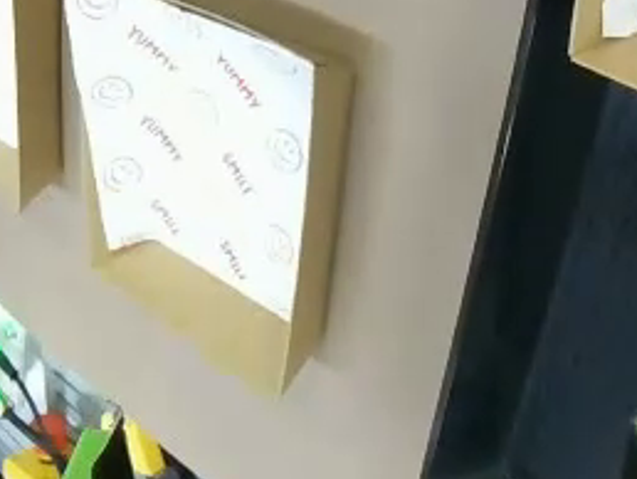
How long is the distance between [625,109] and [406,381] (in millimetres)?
152

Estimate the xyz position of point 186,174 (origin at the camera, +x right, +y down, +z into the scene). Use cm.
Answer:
(-5.9, -2.9, 39.6)

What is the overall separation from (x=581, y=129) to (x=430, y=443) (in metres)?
0.124

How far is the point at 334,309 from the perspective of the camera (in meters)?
0.364

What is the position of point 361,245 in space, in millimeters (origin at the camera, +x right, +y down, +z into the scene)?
(16, 2, 342)

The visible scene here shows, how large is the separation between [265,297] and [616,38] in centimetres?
21.5

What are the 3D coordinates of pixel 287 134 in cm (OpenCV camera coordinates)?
(-1.2, -4.0, 34.3)

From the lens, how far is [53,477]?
2.857ft

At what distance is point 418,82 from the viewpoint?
29.8 centimetres

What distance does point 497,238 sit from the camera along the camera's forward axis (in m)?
0.264

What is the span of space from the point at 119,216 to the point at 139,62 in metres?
0.082

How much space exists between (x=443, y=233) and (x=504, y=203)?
0.058 m

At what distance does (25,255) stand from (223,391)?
18.0cm

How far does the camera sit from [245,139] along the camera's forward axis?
0.360m

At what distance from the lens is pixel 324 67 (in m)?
0.297

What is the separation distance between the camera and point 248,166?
36.6cm

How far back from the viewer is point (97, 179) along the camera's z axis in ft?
1.314

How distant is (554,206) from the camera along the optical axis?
0.870 feet
